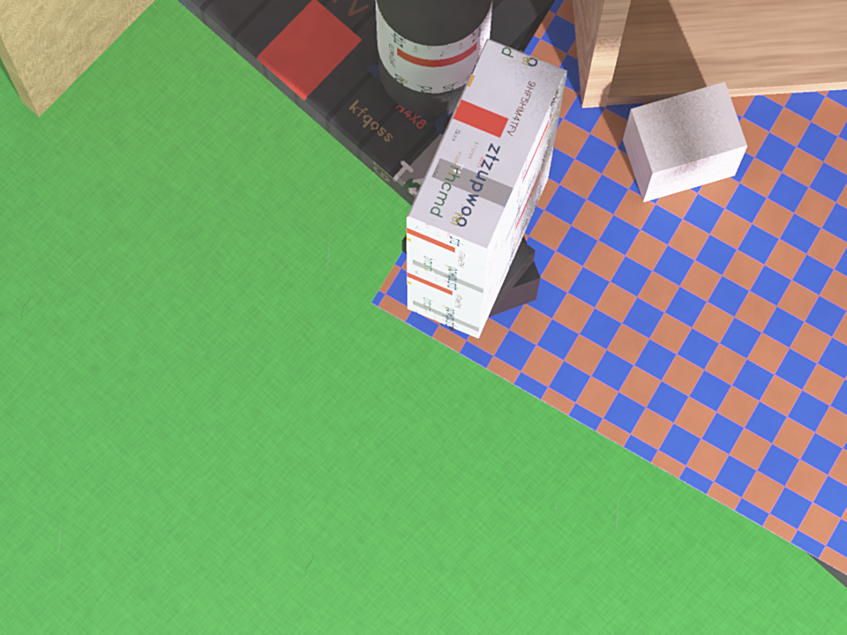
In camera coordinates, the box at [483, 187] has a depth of one hundred eleven centimetres.
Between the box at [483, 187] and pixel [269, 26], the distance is thirty-two centimetres.
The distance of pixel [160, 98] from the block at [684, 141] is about ninety-one centimetres.
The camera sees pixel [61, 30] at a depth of two hundred four centimetres.
